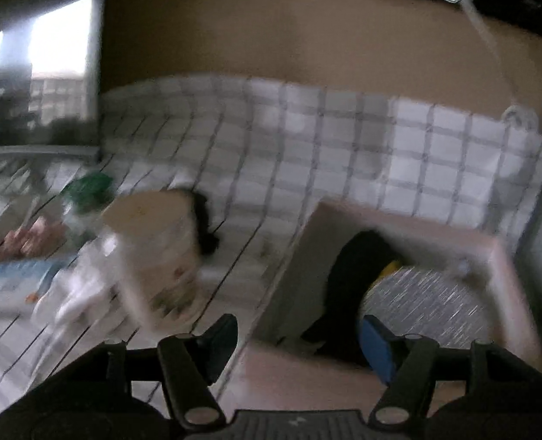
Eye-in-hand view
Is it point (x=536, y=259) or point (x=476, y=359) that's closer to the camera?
point (x=476, y=359)
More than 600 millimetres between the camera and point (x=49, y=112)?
no
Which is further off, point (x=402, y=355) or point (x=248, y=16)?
point (x=248, y=16)
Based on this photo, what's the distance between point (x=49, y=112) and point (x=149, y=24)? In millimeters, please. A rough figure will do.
192 millimetres
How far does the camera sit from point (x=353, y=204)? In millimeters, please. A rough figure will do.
305 millimetres
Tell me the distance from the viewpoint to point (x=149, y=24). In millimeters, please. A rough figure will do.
388 millimetres
